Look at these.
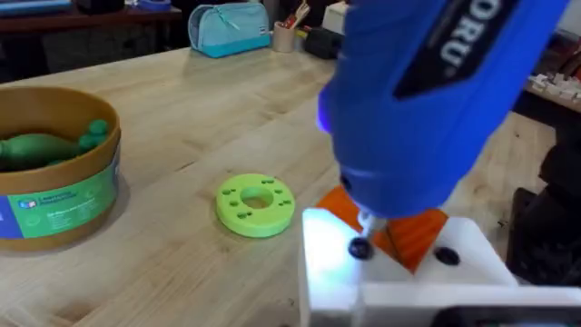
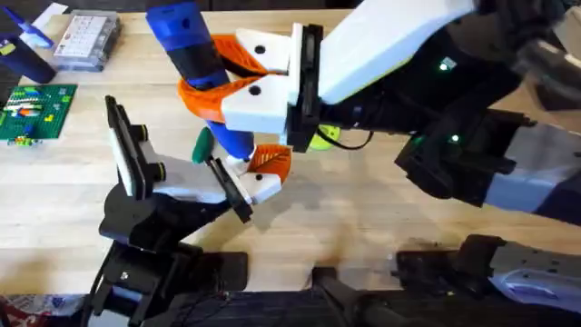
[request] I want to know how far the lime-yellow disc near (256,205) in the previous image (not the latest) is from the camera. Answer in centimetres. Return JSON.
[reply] {"answer_cm": 37.7}
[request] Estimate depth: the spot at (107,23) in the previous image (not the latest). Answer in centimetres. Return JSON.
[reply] {"answer_cm": 106.5}
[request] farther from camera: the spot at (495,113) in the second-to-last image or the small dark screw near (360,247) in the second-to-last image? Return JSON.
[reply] {"answer": "small dark screw near (360,247) in the second-to-last image"}
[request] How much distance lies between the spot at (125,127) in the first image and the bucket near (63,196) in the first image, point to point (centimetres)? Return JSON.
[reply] {"answer_cm": 20.9}
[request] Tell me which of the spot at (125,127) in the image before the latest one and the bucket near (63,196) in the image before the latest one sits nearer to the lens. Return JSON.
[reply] {"answer": "bucket near (63,196) in the image before the latest one"}
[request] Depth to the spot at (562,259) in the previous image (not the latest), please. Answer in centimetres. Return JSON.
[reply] {"answer_cm": 38.6}
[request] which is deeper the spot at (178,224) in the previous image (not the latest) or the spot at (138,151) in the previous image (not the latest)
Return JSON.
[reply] {"answer": "spot at (138,151) in the previous image (not the latest)"}
